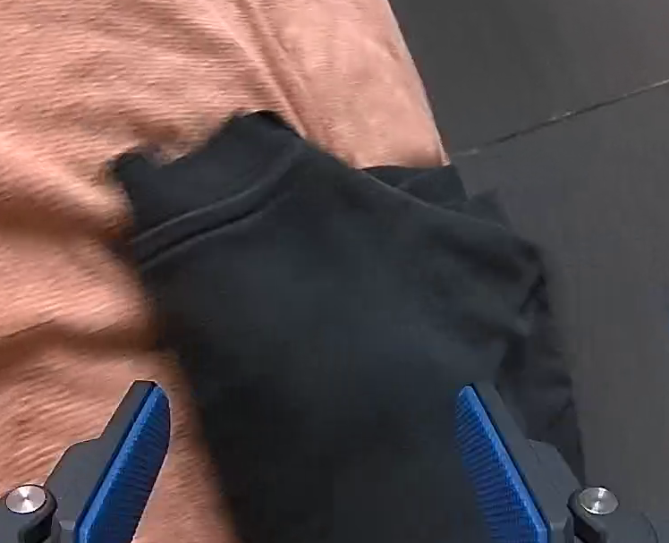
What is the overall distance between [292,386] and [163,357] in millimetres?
37

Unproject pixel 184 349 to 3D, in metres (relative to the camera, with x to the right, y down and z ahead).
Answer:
(-0.041, 0.022, 0.146)

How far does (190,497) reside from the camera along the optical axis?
5.62 inches

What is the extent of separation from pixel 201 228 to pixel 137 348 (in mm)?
37

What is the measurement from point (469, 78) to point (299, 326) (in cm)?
107.8

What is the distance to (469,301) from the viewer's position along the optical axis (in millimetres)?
242

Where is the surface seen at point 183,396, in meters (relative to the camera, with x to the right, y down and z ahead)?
(-0.042, 0.036, 0.149)

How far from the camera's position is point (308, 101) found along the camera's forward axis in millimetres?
227

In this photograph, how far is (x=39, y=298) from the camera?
12.1 cm

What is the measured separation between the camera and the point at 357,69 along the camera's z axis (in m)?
0.265

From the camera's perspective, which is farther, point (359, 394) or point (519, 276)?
point (519, 276)

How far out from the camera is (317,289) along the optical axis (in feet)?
0.554

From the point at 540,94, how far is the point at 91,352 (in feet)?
3.545

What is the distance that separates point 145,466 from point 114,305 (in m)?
0.054

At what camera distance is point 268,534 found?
0.501 feet

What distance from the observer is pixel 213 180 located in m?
0.155

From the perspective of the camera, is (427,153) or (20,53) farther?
(427,153)

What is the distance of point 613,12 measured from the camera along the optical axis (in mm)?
880

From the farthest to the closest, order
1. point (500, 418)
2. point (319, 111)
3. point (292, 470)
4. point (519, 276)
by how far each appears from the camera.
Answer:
1. point (519, 276)
2. point (319, 111)
3. point (292, 470)
4. point (500, 418)

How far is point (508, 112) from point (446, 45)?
0.203 metres

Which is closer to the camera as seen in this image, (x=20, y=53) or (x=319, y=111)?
(x=20, y=53)

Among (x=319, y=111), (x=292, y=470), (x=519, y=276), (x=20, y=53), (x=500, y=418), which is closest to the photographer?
(x=500, y=418)

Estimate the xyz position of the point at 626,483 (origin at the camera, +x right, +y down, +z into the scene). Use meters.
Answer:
(0.704, 0.515, 1.116)
